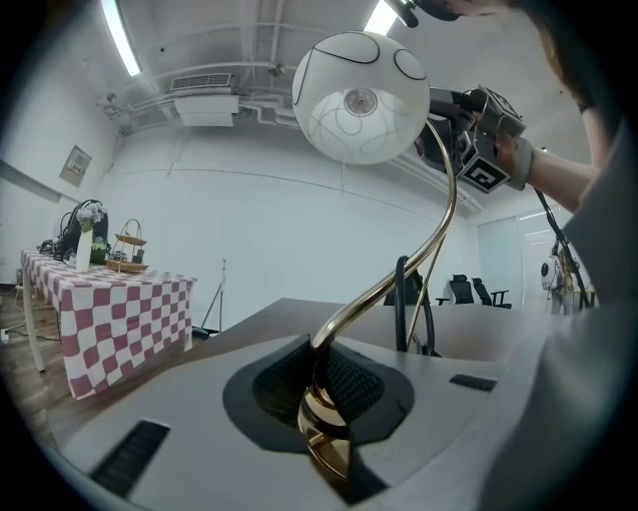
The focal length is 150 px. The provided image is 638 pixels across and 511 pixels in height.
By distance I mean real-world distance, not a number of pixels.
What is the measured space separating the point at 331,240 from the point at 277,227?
0.699 meters

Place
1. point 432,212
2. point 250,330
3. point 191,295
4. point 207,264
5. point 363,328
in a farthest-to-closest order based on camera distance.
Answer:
point 432,212 → point 207,264 → point 191,295 → point 363,328 → point 250,330

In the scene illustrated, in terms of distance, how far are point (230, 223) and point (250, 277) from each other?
693mm

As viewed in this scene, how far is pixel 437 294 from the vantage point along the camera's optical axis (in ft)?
7.737

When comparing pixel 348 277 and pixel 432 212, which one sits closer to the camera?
pixel 348 277

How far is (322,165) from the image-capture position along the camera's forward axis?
2.020 m

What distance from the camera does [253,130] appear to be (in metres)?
1.791

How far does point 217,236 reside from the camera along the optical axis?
1612mm

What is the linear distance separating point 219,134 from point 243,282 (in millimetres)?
2216

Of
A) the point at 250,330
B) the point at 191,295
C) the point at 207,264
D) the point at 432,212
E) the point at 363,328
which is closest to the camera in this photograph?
the point at 250,330

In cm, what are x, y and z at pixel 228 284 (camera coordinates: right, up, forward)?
(-106.9, -34.0, 162.0)

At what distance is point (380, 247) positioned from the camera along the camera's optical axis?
7.040ft

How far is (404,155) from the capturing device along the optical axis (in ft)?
5.912

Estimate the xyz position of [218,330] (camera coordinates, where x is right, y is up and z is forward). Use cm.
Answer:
(-120.6, -90.4, 151.7)

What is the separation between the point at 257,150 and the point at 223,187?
72.3cm

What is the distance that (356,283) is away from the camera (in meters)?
2.014

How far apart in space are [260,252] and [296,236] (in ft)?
1.583

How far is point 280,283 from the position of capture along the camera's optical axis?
1.780m

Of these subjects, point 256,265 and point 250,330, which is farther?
point 256,265

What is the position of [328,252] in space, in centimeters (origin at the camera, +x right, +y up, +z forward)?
(11.7, 3.3, 194.6)

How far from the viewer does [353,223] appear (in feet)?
6.780

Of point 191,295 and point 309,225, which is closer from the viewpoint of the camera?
point 191,295

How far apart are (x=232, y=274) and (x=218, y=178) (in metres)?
1.261
